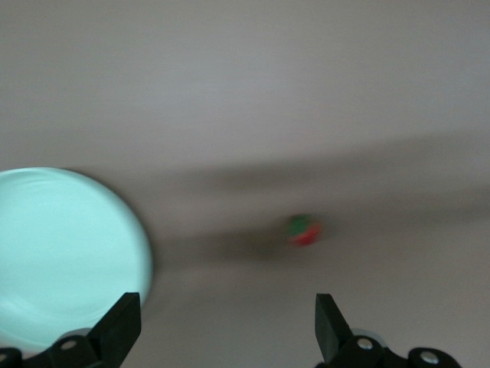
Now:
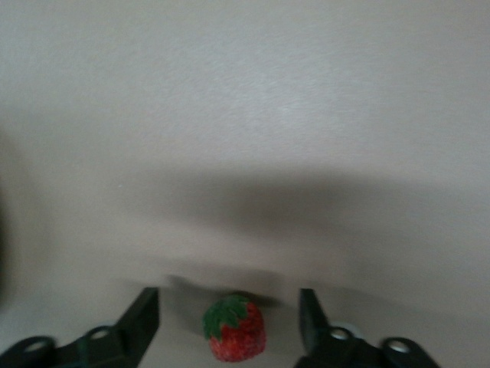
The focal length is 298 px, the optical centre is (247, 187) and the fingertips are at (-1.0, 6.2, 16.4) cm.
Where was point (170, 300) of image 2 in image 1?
[238, 239]
